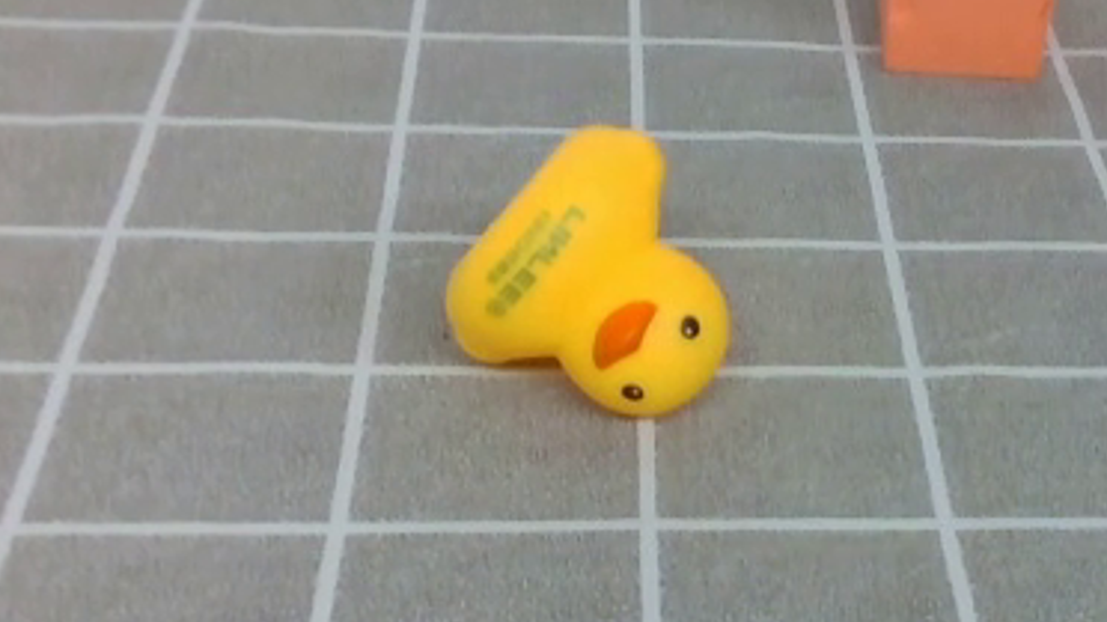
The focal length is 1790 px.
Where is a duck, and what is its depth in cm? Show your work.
Pixel: (572, 281)
Edges: (508, 202), (710, 378)
Size in pixels = √((710 - 508)² + (378 - 202)²) = 268 px
Physical size ≈ 4.4 cm
Depth = focal length · physical size / size in pixels = 1790 · 4.4 / 268 = 29.4 cm
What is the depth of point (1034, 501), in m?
0.307
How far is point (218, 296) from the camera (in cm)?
33.3
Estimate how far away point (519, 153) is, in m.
0.378
